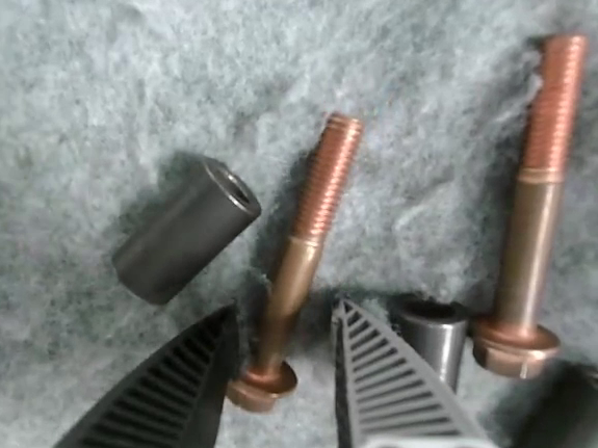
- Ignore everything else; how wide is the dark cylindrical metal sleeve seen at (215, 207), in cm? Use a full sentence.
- Measured across, the dark cylindrical metal sleeve seen at (215, 207) comes to 1.6 centimeters.
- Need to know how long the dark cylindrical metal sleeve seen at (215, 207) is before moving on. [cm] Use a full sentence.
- In the real world, the longest dimension of the dark cylindrical metal sleeve seen at (215, 207) is about 3.6 centimeters.
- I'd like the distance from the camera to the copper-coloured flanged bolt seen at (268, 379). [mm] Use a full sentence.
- The copper-coloured flanged bolt seen at (268, 379) appears at a camera distance of 118 millimeters.
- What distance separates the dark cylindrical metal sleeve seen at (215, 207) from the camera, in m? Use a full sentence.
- The dark cylindrical metal sleeve seen at (215, 207) sits 0.100 meters from the camera.
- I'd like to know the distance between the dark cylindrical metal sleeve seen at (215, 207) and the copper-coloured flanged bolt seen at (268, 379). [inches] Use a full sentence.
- The real-world distance between the dark cylindrical metal sleeve seen at (215, 207) and the copper-coloured flanged bolt seen at (268, 379) is approximately 1.9 inches.
